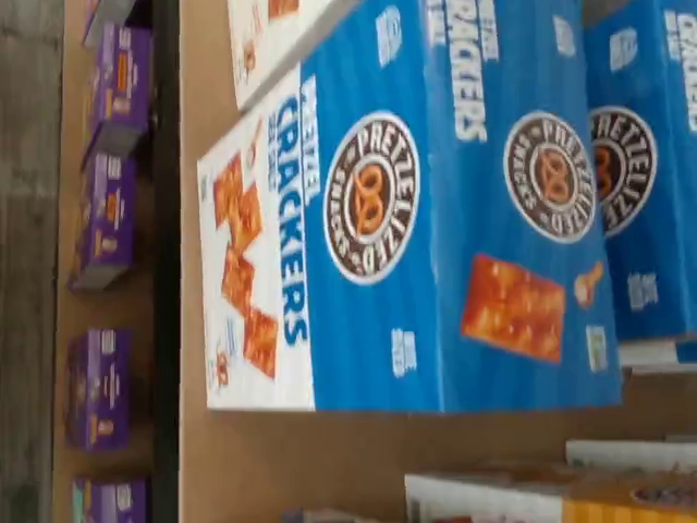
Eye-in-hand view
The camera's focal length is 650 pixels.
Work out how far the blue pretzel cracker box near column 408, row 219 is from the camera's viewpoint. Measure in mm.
196 mm.

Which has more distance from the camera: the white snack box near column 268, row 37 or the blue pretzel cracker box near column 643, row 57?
The white snack box.

